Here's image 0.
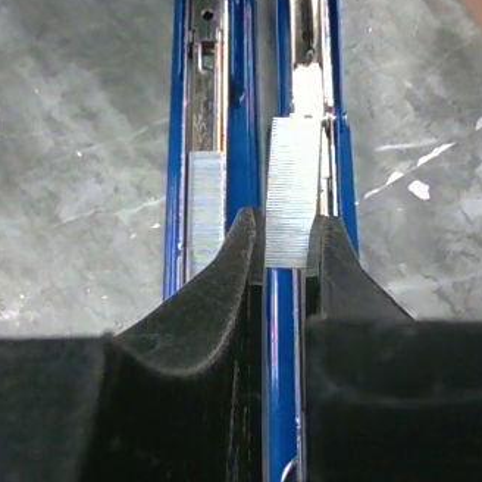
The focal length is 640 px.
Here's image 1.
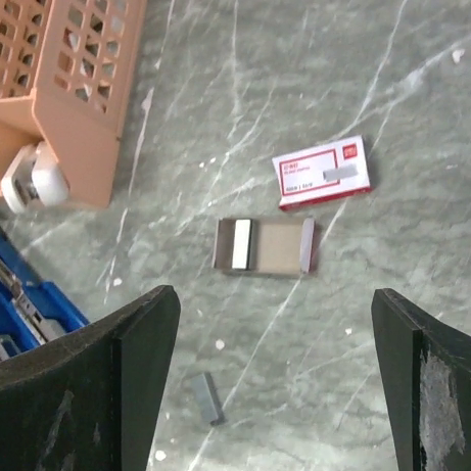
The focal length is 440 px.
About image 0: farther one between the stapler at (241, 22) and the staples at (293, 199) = stapler
